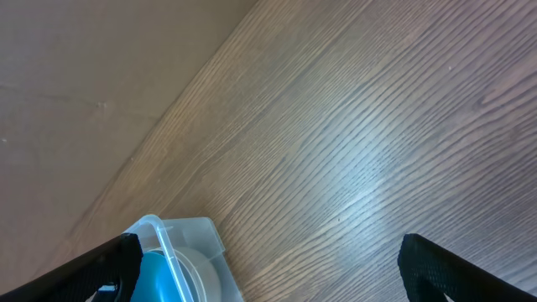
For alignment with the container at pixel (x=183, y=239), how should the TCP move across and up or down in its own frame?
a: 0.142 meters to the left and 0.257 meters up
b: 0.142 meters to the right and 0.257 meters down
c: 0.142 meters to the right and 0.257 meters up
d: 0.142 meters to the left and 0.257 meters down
d
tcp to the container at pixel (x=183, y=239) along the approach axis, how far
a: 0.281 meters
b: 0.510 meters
a
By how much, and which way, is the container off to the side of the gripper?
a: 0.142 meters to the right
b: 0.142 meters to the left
b
